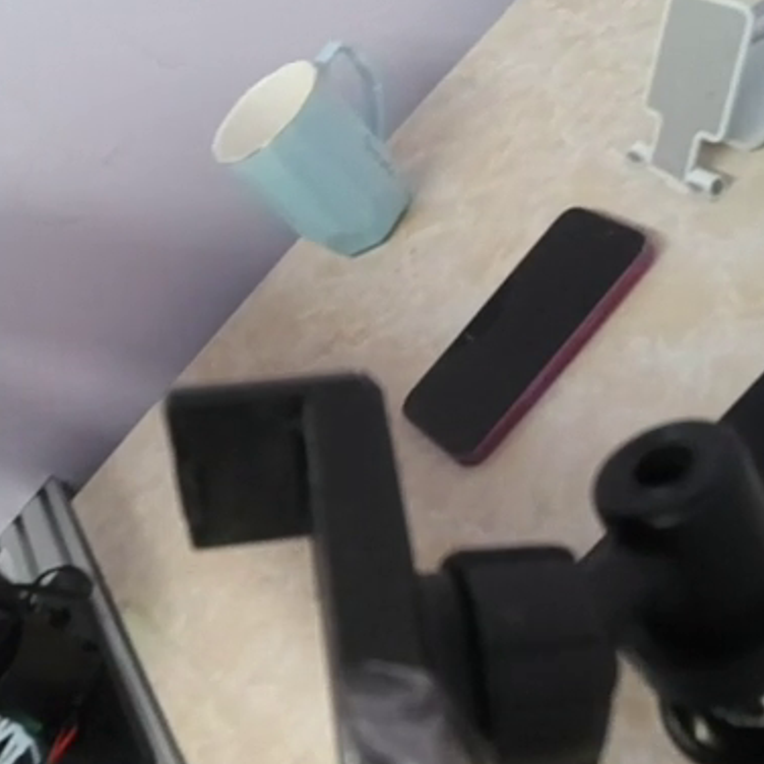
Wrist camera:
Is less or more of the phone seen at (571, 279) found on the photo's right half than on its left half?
more

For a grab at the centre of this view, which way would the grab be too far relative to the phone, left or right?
left

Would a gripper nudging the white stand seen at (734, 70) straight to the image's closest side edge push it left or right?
right

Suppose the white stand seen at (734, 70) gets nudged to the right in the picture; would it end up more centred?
no

